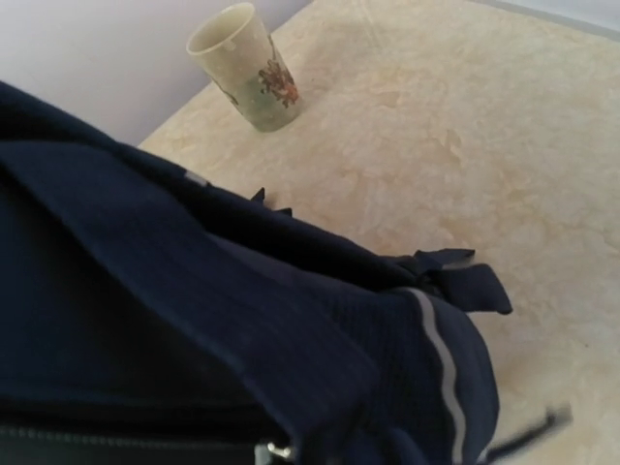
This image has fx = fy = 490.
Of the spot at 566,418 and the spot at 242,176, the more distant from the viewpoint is the spot at 242,176.
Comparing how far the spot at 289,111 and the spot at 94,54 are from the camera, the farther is the spot at 94,54.
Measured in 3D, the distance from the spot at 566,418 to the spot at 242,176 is 43.1 centimeters.
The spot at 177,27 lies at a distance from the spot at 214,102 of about 15.2 centimeters.
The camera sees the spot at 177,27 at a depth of 75.5 centimeters.
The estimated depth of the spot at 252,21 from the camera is 51.6 centimeters.
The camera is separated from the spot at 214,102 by 73.6 centimeters.
